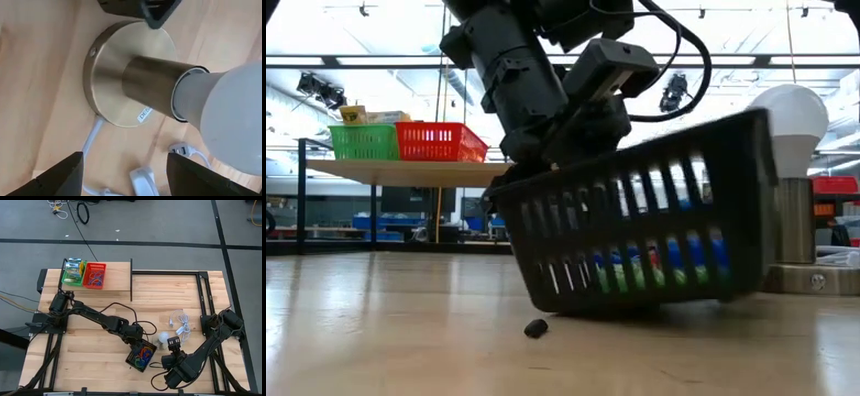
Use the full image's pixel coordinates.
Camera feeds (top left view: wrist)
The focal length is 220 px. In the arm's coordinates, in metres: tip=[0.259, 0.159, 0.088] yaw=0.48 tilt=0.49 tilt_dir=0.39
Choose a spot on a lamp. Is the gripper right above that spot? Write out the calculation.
Lamp: pixel (191, 95)
Spot straight below the gripper: (67, 103)
Gap right in the image ≈ 0.044 m
Gap up in the image ≈ 0.026 m
Image right, in the arm's axes = (cos(yaw), sin(yaw)) = (cos(0.48), sin(0.48)) = (0.887, 0.462)
Image up, in the arm's axes = (-sin(yaw), cos(yaw)) = (-0.462, 0.887)
Move = gap right * image right + gap up * image up = 0.044 * (0.887, 0.462) + 0.026 * (-0.462, 0.887) = (0.027, 0.043) m
Goal = tip + move = (0.259, 0.159) + (0.027, 0.043) = (0.286, 0.202) m
Distance to move = sqrt(0.027^2 + 0.043^2) = 0.051 m
Lined up (within 0.02 m)? 0.051 >= 0.02, so no
